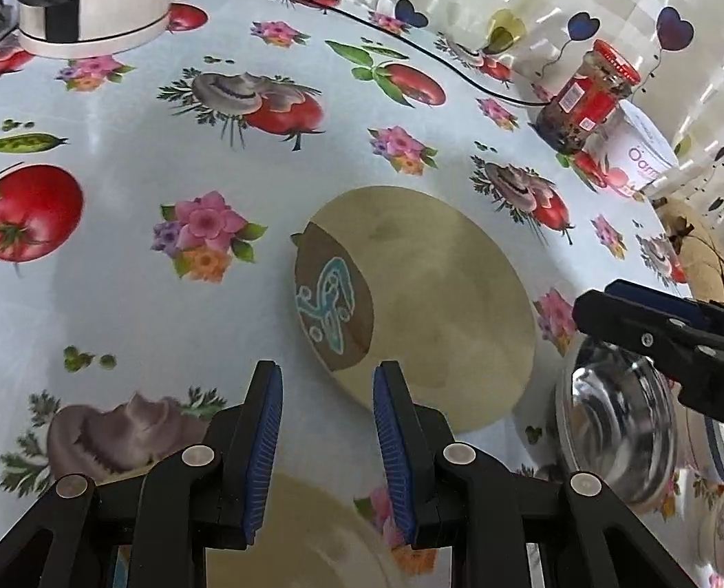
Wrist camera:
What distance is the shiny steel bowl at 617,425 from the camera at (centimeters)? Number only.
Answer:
25.5
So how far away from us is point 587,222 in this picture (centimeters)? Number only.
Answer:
37.8
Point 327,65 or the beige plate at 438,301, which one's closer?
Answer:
beige plate at 438,301
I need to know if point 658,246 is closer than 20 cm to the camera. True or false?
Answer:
False.
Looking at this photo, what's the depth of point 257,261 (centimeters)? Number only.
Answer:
21.5
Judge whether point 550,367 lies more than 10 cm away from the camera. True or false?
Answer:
True.
